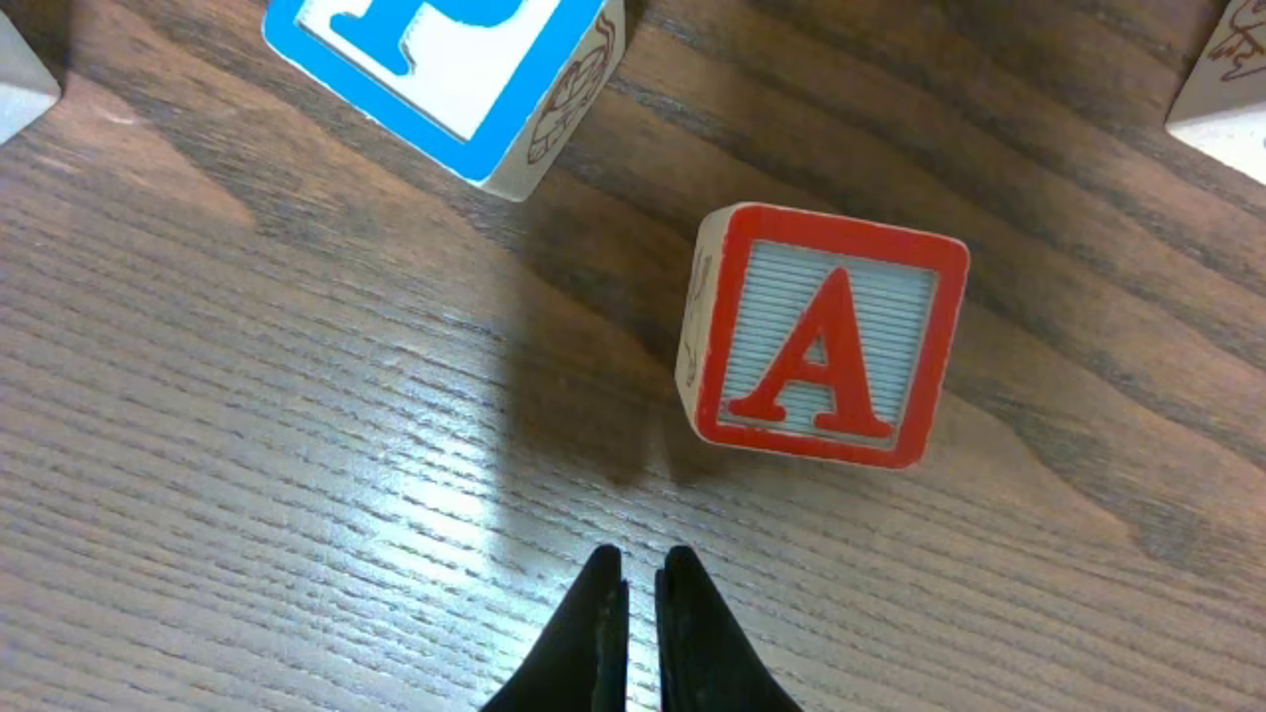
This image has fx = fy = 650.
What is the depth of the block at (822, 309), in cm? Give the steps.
True span ≈ 2.9 cm
Edge pixels: (798, 455), (838, 217)
Apparent span = sqrt((838 - 798)^2 + (455 - 217)^2) = 241 px
Depth = focal length * true span / apparent span = 650 * 2.9 / 241 = 7.8 cm
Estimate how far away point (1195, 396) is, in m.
0.11
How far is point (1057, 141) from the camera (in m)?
0.10
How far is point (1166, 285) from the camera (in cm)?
10.6
